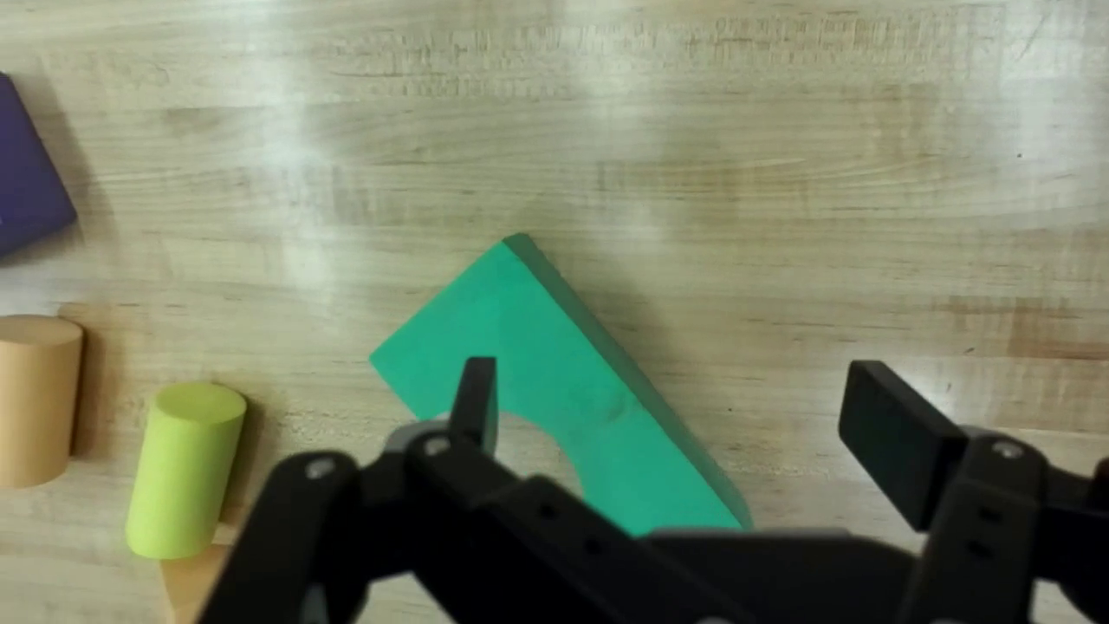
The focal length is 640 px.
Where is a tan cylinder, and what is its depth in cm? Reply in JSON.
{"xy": [35, 402], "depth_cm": 30.4}
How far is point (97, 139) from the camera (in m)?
0.303
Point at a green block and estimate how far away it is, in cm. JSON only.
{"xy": [555, 347], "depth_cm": 24.3}
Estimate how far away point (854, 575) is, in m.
0.087
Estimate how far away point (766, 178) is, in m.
0.252
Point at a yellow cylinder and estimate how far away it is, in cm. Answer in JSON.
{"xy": [187, 472], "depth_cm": 29.1}
